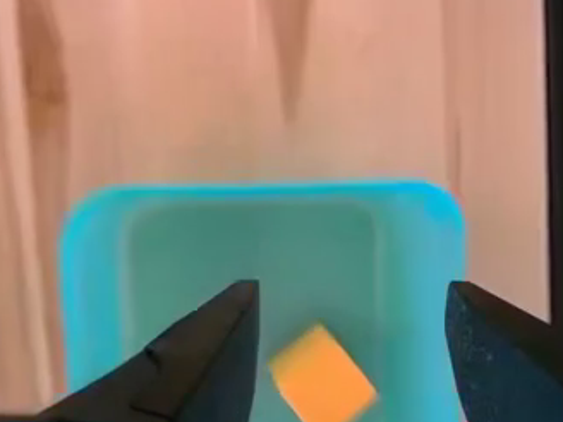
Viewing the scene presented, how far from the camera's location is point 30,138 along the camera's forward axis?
0.23m

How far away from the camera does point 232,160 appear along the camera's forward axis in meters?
0.24

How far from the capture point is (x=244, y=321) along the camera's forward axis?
0.09 metres

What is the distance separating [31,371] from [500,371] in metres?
0.21

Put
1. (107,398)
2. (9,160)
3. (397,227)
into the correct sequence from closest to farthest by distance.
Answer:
(107,398), (9,160), (397,227)

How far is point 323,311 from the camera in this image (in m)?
0.25

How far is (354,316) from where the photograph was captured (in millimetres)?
250

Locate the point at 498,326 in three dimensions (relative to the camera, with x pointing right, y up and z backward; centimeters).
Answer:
(3.3, -1.8, -8.3)

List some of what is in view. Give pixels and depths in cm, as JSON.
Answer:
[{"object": "small orange cube", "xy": [323, 381], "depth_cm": 22.1}, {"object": "glossy teal tray", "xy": [100, 268], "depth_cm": 23.3}]

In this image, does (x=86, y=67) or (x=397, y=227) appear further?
(x=397, y=227)

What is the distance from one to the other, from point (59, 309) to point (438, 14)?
20.7 centimetres

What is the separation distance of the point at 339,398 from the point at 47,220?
0.450ft

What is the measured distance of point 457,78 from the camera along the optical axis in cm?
24.9

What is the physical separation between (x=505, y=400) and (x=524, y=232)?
7.83 inches

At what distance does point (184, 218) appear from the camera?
0.24 meters

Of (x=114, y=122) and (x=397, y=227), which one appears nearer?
(x=114, y=122)

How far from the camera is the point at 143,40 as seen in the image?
22.9 cm

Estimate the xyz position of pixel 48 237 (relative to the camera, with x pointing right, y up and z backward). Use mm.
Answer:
(-94, -11, -229)
